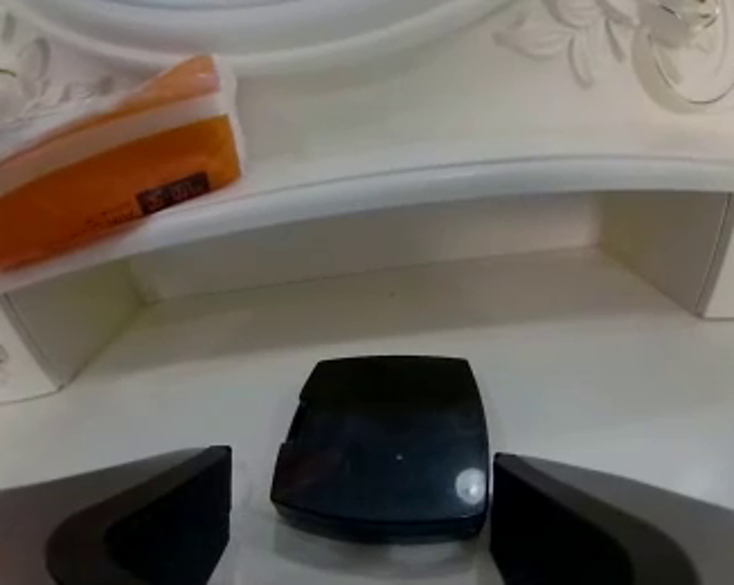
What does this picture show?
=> A gripper's two dark jaws are on either side of a glossy black, roughly square case on a white surface, with an orange and white packet on a shelf behind it.
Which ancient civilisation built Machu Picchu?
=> The Inca built Machu Picchu in the 15th century.
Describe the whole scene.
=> The camera looks down at a piece of white furniture with a curved raised shelf and carved leaf decorations. An orange and white plastic packet lies on the shelf at the left, and a shiny black case sits on the white surface below. Two dark gripper jaws reach in from the bottom corners.
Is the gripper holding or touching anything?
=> The right jaw looks to be touching or almost touching the black case, but the case isn't clearly gripped.
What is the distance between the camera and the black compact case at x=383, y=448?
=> About 9.8 cm
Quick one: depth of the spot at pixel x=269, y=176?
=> About 12.9 cm
